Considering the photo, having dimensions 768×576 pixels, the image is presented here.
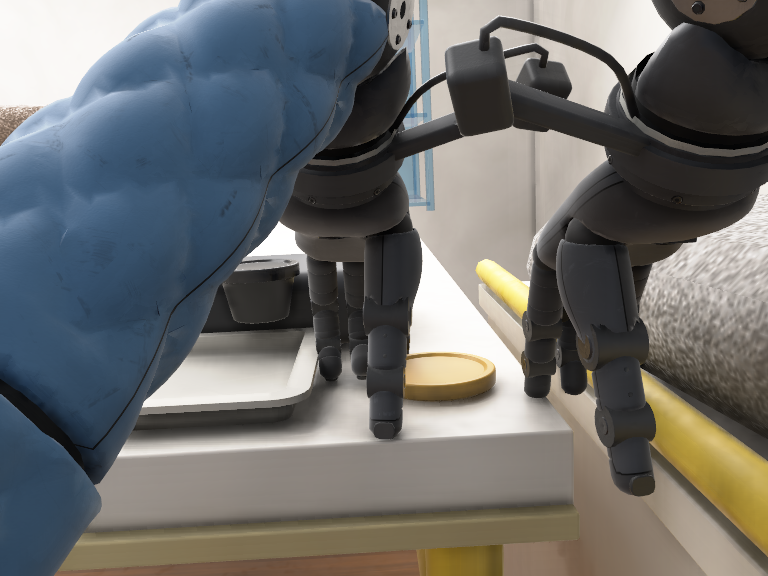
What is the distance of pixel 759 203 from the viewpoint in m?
0.579

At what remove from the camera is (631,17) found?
81.78 inches

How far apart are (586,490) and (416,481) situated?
0.241m

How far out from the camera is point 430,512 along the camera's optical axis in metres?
0.358

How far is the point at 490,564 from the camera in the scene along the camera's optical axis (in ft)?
1.343

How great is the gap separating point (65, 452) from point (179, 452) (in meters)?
0.224

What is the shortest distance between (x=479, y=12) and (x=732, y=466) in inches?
126.33

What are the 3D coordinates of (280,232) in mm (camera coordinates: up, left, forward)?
(123, 229, 1550)

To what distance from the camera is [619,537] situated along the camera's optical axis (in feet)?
1.549

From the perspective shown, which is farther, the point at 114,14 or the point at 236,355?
the point at 114,14

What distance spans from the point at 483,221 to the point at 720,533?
10.189 feet

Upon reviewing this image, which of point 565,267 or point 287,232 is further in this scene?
point 287,232

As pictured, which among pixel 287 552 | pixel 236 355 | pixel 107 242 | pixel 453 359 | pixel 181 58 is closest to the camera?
pixel 107 242

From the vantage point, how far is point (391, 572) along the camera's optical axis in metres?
1.598

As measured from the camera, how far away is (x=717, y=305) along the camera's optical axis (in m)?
0.382

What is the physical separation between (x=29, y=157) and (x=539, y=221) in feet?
10.699

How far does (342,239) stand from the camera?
0.388 m

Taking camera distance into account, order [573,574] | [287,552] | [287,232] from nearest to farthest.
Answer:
[287,552]
[573,574]
[287,232]

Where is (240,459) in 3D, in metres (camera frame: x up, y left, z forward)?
(-0.086, 0.072, 0.350)

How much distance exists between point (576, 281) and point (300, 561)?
5.046 feet

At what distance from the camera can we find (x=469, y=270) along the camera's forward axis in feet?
11.180

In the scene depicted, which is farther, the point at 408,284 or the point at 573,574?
the point at 573,574

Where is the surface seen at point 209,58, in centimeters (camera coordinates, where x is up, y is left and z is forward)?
(6.3, 4.8, 19.3)
